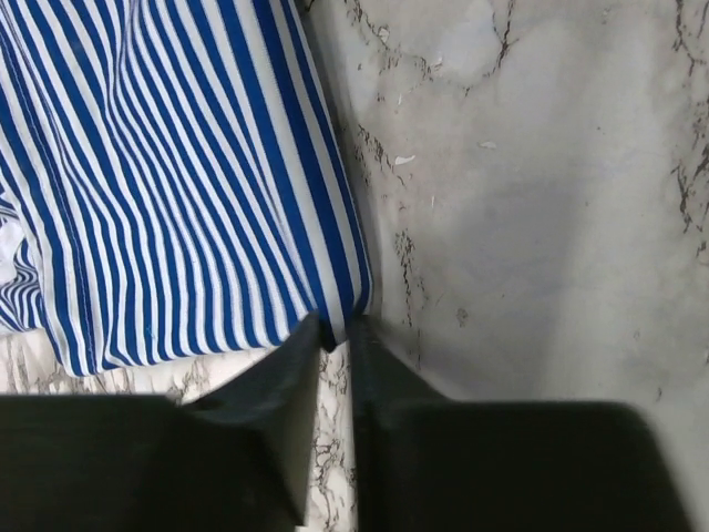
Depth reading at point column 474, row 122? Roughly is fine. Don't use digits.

Twelve centimetres

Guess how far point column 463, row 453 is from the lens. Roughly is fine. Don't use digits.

Three centimetres

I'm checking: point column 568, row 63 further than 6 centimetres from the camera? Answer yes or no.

Yes

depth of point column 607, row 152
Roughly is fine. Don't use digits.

Ten centimetres

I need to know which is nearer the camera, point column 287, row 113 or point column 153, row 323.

Point column 287, row 113

